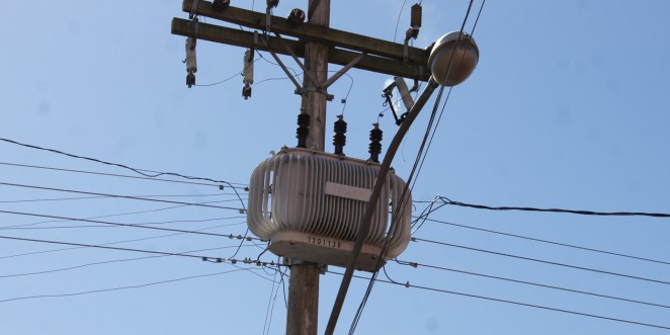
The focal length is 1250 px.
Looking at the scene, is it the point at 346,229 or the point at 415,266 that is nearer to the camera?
the point at 346,229

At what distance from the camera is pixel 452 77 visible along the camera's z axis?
7.53m

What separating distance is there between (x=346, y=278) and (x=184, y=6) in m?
4.02

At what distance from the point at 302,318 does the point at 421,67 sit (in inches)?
121

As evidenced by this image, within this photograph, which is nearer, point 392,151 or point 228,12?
point 392,151

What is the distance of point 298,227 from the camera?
9.75 m

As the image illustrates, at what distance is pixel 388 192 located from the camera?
10.2 m

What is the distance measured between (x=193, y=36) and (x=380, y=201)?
238 centimetres

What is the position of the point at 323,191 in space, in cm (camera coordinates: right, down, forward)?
(-9, 19, 987)

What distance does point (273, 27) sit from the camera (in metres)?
11.0

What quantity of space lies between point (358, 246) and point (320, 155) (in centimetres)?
234

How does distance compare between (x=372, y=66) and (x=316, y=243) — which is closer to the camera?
(x=316, y=243)

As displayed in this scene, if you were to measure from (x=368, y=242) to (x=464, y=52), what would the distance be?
112 inches

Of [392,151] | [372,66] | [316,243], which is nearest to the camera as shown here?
[392,151]

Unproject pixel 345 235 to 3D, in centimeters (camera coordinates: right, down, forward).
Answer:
(8, 54, 989)

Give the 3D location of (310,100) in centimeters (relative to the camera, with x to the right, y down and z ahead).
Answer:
(-21, -57, 1065)

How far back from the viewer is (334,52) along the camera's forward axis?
11.4 m

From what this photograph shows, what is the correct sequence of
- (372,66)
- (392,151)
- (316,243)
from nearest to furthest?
1. (392,151)
2. (316,243)
3. (372,66)

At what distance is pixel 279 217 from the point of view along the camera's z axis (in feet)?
32.1

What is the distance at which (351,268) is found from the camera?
25.9 ft

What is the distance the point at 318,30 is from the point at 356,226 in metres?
2.02

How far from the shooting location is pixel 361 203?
394 inches

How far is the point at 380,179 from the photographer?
7.63 m
